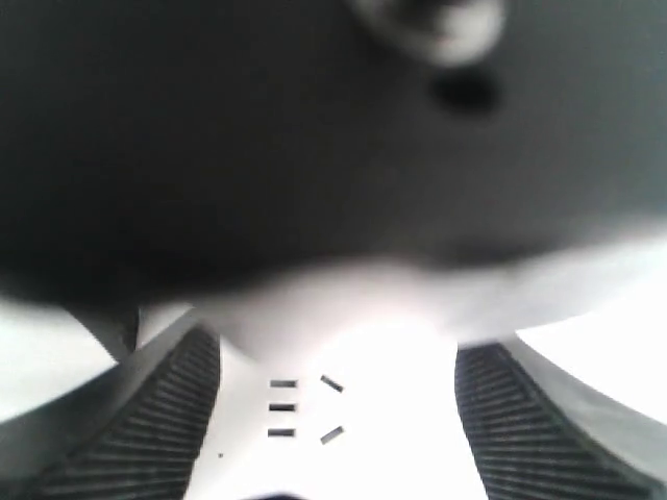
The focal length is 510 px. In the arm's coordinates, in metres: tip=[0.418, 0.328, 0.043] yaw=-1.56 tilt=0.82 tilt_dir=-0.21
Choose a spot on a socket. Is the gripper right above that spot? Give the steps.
Socket: at (301, 408)
Spot straight below the gripper: (309, 393)
Offset right in the picture ≈ -0.002 m
Offset up in the picture ≈ -0.005 m
Picture right, in the arm's axes = (cos(yaw), sin(yaw)) = (cos(-1.56), sin(-1.56)) = (0.011, -1.000)
Picture up, in the arm's axes = (-sin(yaw), cos(yaw)) = (1.000, 0.011)
Move = offset right · picture right + offset up · picture up = -0.002 · (0.011, -1.000) + (-0.005) · (1.000, 0.011) = (-0.005, 0.002) m
Target = tip + move = (0.418, 0.328) + (-0.005, 0.002) = (0.413, 0.330) m
Length of the move = √((-0.005)² + 0.002²) = 0.005 m
Lined up (within 0.02 m)? 0.005 < 0.02, so yes
